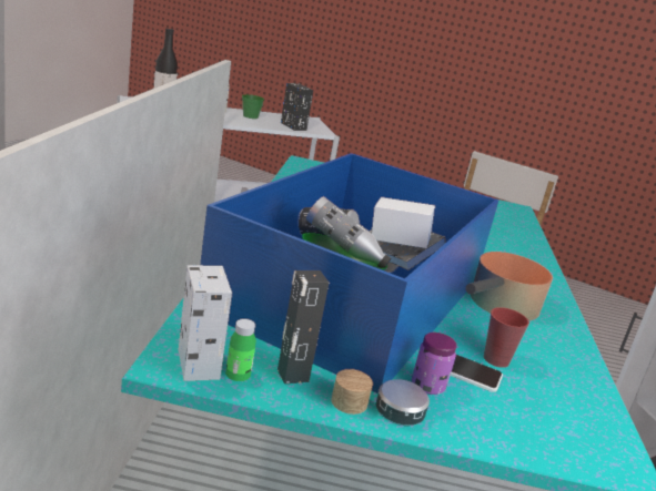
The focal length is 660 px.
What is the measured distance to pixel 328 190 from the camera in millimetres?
1633

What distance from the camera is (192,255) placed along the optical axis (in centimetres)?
235.1

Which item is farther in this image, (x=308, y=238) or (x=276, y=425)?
(x=308, y=238)

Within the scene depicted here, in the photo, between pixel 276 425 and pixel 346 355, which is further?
pixel 346 355

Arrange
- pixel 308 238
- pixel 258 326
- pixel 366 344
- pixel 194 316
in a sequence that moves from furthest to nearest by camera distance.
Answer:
1. pixel 308 238
2. pixel 258 326
3. pixel 366 344
4. pixel 194 316

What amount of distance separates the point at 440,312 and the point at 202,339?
1.756 feet

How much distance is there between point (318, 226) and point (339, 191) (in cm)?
38.0

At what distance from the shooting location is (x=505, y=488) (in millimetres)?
2314

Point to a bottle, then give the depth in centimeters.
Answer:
(346, 233), 130.9 centimeters

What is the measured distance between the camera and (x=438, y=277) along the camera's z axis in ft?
4.095

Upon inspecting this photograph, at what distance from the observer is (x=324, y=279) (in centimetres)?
106.1

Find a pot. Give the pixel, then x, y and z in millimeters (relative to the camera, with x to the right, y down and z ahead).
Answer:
(508, 289), at (402, 99, 1454)

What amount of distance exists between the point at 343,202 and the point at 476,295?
443mm

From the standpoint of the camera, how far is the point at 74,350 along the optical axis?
151.4cm

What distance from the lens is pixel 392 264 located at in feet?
4.981

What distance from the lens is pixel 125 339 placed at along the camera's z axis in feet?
6.053

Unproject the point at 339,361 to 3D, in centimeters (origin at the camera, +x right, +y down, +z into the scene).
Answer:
(2.0, 20.4, 115.8)

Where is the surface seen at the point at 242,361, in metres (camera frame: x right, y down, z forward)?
(-0.140, 0.191, 1.088)

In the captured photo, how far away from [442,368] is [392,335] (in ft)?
0.390

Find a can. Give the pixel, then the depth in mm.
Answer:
[402,402], 1067 mm
